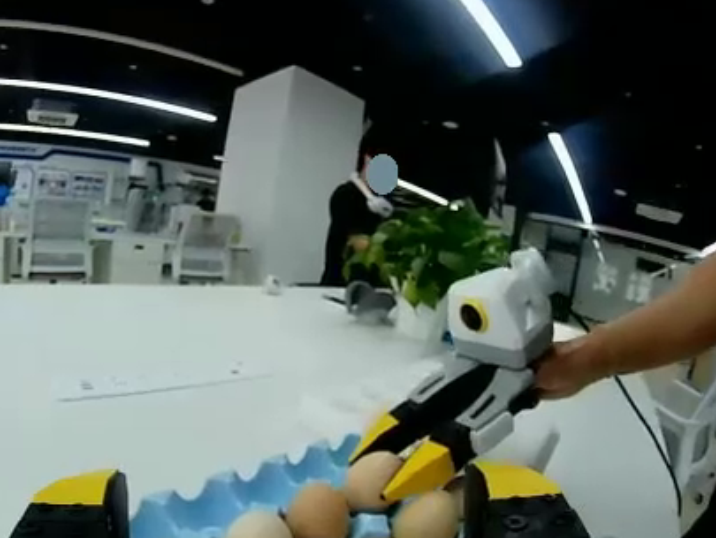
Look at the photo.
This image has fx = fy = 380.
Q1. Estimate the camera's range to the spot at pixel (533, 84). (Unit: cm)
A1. About 291.4 cm

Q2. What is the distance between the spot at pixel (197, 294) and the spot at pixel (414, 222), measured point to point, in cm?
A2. About 56.3 cm

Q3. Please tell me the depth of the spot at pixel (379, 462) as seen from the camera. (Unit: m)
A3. About 0.224 m

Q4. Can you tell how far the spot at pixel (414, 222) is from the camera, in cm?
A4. About 84.4 cm

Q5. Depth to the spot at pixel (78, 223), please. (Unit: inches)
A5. About 73.5 in

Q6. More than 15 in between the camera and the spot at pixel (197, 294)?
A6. Yes

